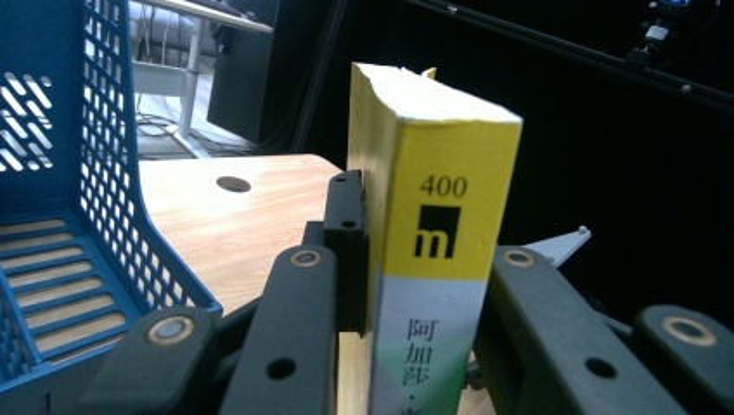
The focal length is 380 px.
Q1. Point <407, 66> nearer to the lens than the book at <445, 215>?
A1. No

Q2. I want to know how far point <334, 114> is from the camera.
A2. Roughly 1.702 meters

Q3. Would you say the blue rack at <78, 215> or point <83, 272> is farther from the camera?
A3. The blue rack at <78, 215>

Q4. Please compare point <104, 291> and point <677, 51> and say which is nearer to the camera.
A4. Point <104, 291>

